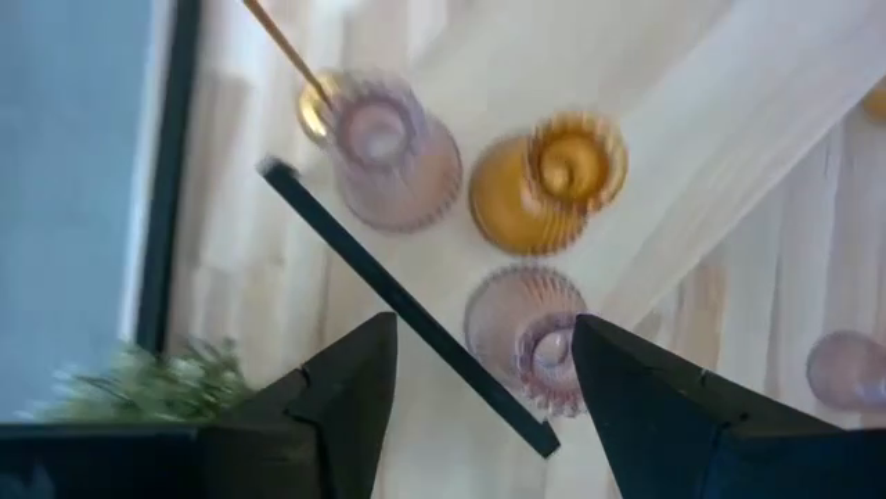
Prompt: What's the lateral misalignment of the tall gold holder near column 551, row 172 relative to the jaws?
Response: Should be 0.03 m right.

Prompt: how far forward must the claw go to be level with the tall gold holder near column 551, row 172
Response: 0.08 m from the fingertips.

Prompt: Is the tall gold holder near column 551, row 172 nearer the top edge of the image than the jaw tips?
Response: Yes.

